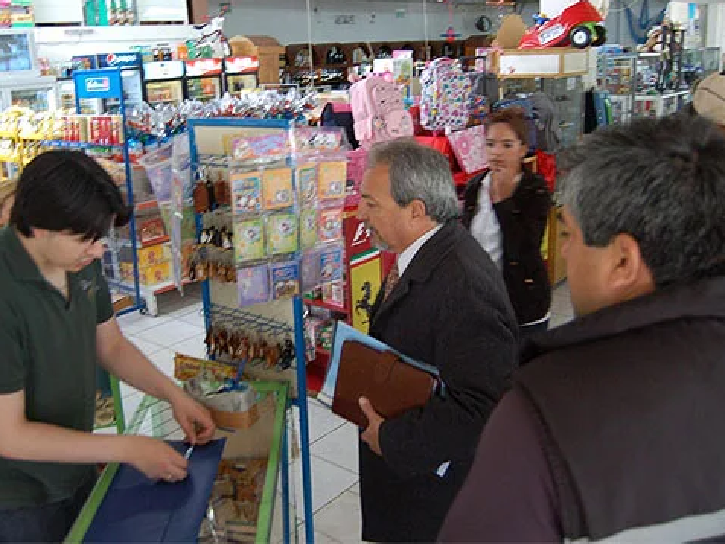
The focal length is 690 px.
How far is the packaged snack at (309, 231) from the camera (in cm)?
254.7
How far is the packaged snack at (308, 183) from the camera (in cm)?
251.0
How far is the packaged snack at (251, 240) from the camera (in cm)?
241.2
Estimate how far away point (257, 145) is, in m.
2.398
